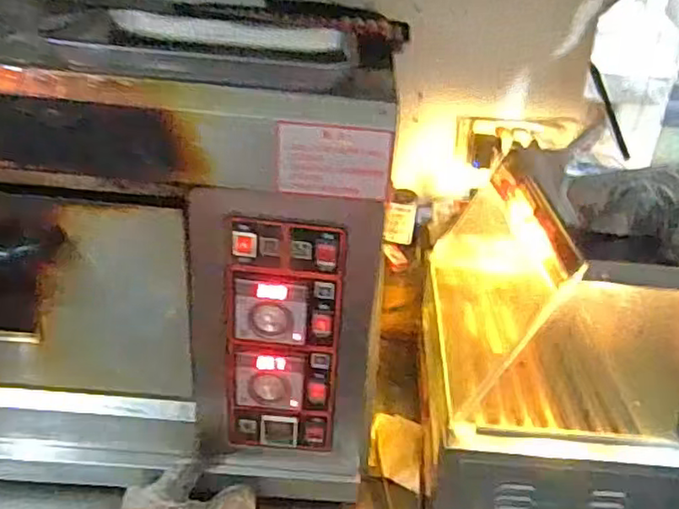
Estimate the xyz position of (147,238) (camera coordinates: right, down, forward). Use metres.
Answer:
(-0.242, -0.021, 0.794)

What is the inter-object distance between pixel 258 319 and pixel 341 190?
21.2 centimetres

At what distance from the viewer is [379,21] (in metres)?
1.086

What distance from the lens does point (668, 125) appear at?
2.291 meters

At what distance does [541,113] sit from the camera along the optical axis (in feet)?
4.933

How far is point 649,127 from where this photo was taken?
1417mm

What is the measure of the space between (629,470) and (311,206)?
0.562m

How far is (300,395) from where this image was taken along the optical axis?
863 millimetres

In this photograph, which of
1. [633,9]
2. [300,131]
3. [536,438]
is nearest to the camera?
[300,131]

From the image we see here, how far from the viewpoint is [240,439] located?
90.4cm

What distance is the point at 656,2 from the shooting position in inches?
51.42

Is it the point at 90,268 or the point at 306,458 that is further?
the point at 306,458

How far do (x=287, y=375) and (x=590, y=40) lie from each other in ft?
3.570

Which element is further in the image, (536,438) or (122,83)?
(536,438)

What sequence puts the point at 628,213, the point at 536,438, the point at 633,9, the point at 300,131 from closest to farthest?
the point at 300,131 → the point at 628,213 → the point at 536,438 → the point at 633,9

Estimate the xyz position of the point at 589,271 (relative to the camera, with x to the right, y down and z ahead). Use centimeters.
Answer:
(29.9, 2.1, 71.1)

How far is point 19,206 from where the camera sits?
792 millimetres

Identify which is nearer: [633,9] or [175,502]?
[175,502]

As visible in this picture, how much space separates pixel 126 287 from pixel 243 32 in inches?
15.71

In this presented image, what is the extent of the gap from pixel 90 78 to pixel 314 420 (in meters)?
0.529

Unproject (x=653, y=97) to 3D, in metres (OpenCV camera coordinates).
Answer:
(0.746, -0.374, 1.395)

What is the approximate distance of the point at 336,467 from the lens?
930 millimetres

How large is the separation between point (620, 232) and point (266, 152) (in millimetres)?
467
